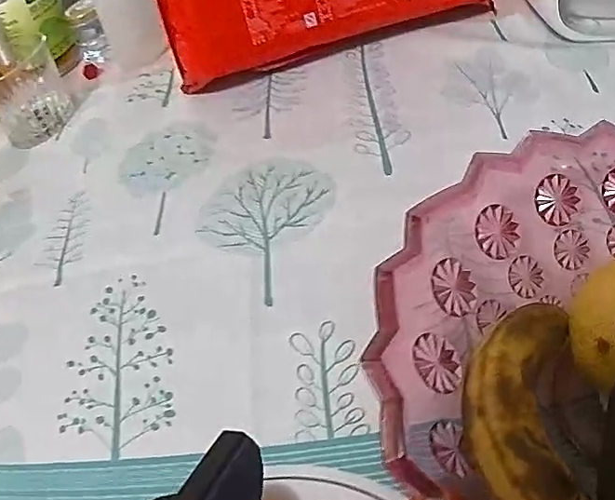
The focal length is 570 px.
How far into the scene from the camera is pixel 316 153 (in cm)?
42.1

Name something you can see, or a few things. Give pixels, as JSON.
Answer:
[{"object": "pink glass fruit plate", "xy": [549, 180]}]

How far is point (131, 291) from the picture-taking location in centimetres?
37.4

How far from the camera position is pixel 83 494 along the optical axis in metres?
0.29

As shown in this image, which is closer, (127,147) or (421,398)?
(421,398)

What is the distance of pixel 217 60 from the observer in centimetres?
46.8

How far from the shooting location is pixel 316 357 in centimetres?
31.6

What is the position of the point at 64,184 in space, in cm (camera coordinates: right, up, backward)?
(-21.4, 5.8, -46.6)

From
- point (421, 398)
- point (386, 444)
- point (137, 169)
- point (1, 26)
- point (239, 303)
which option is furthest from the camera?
point (1, 26)

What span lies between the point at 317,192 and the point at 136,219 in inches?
5.48

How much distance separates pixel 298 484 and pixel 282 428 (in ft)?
0.11

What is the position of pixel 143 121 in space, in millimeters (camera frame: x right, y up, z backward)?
(-152, 115, -498)

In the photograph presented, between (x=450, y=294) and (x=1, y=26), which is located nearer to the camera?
(x=450, y=294)

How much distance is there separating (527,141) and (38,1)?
52.4 cm

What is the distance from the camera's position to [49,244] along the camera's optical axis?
424 millimetres

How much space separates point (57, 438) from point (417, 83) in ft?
1.23

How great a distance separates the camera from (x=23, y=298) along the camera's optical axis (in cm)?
39.6

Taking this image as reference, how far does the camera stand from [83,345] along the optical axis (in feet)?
1.17
